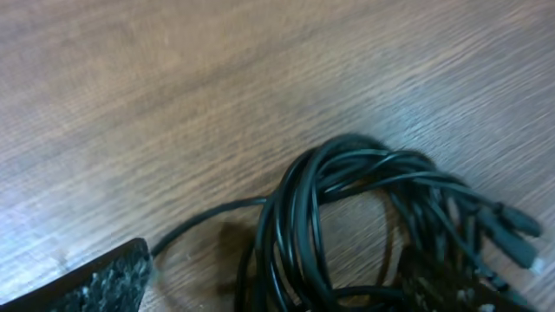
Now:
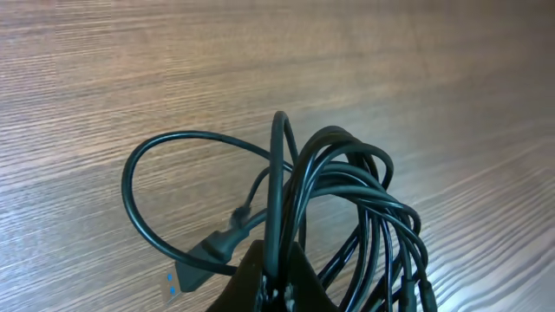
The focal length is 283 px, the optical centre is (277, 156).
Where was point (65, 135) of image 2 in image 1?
[40, 229]
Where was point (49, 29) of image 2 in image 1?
out of view
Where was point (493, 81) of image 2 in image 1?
out of view
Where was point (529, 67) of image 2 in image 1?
out of view
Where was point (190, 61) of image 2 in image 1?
[207, 52]
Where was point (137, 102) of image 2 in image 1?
[140, 143]
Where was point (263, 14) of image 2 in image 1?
out of view
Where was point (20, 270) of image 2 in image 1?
out of view
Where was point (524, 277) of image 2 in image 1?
out of view
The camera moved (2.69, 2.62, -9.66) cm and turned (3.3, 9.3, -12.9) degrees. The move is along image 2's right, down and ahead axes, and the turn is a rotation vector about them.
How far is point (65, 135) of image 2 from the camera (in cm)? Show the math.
Match in image 1: (40, 229)
Lens distortion: small
Corrected for the turn = (40, 229) rotated by (-3.3, -9.3, 12.9) degrees = (-71, 190)
Shift in x = -71 − 65 = -136 px
Pixels from centre = -71 − 277 = -348 px
Depth = (focal length × move right − pixels from centre × move ahead) / shift = (283 × 2.69 − (-348) × (-9.66)) / (-136) = (761.27 − 3361.68) / (-136) = -2600.41 / (-136) = 19.1 cm
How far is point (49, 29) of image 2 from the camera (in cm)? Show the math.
Match in image 1: out of view, so can't triangulate
Depth ≈ 20.2 cm
